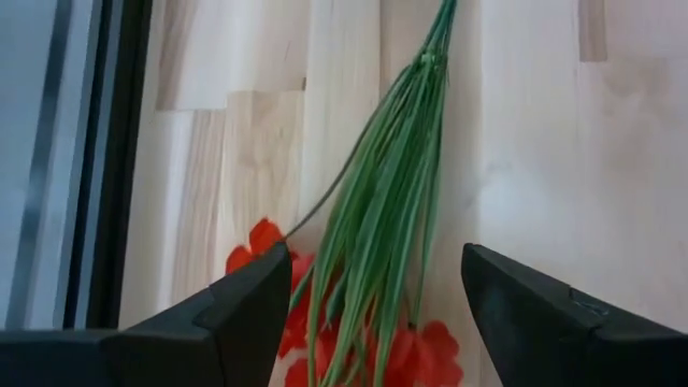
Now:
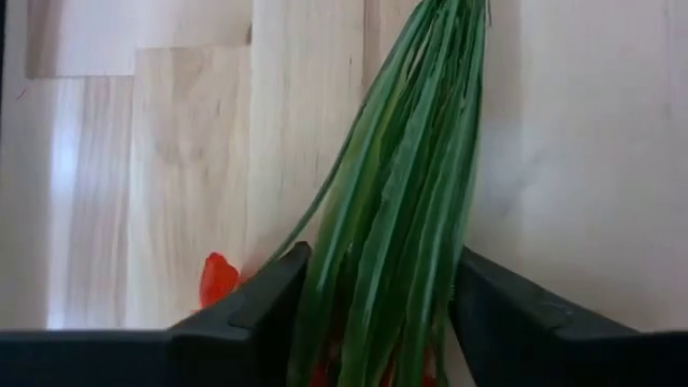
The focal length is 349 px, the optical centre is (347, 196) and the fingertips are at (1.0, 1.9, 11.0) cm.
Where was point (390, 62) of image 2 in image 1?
[383, 105]
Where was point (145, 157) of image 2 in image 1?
[231, 164]
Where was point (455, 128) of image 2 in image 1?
[424, 149]
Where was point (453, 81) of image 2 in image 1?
[423, 120]
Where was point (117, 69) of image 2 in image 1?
[215, 105]
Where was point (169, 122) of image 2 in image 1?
[248, 141]
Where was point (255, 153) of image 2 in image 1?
[305, 162]
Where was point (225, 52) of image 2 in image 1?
[287, 95]
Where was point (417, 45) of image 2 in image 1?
[401, 95]
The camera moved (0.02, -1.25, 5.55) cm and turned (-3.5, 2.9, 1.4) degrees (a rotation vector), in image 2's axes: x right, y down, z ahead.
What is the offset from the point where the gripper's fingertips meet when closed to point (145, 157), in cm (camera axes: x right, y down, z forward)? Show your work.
In image 1: (231, 164)
Lens distortion: small
With the camera's turn undone = (231, 164) rotated by (3.5, -2.9, -1.4) degrees = (209, 145)
Disparity in x = 209 - 145 = 64 px
Pixels from centre = 209 - 347 = -138 px
Depth = (focal length * move right - pixels from centre * move ahead) / disparity = (349 * 0.02 - (-138) * 5.55) / 64 = (6.98 - (-765.9)) / 64 = 772.88 / 64 = 12.1 cm
Right of the camera = (x - centre x) * depth / focal length = (145 - 347) * 12.1 / 349 = -7.0 cm
Down from the camera = (y - centre y) * depth / focal length = (157 - 196) * 12.1 / 349 = -1.4 cm
Offset = (right, down, depth) - fingertips = (-7.0, -1.4, 12.1) - (1.0, 1.9, 11.0) = (-8.0, -3.3, 1.1) cm
If I closed now, would that point be between the fingertips? no
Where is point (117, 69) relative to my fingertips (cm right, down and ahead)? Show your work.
In image 1: (215, 105)
Lens distortion: small
With the camera's turn undone = (215, 105) rotated by (3.5, -2.9, -1.4) degrees = (189, 83)
Disparity in x = 189 - 117 = 72 px
Pixels from centre = 189 - 347 = -158 px
Depth = (focal length * move right - pixels from centre * move ahead) / disparity = (349 * 0.02 - (-158) * 5.55) / 72 = (6.98 - (-876.9)) / 72 = 883.88 / 72 = 12.3 cm
Right of the camera = (x - centre x) * depth / focal length = (117 - 347) * 12.3 / 349 = -8.1 cm
Down from the camera = (y - centre y) * depth / focal length = (69 - 196) * 12.3 / 349 = -4.5 cm
Offset = (right, down, depth) - fingertips = (-8.1, -4.5, 12.3) - (1.0, 1.9, 11.0) = (-9.1, -6.4, 1.3) cm
If I closed now, would that point be between the fingertips? no
